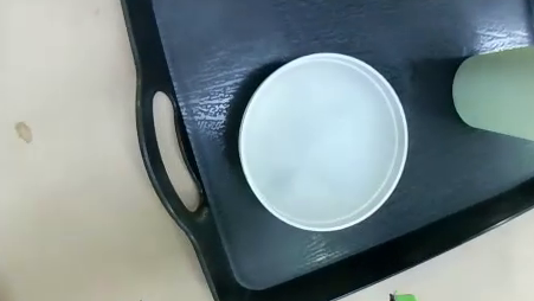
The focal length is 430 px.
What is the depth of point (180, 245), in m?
0.311
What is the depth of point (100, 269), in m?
0.294
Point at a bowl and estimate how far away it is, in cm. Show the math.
Location: (322, 159)
Edge pixels: (323, 53), (323, 231)
Size in the image = 231 - 53 = 178 px
True size ~ 11.4 cm
Depth = focal length * true size / size in the image = 430 * 11.4 / 178 = 27.5 cm
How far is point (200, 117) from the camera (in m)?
0.294
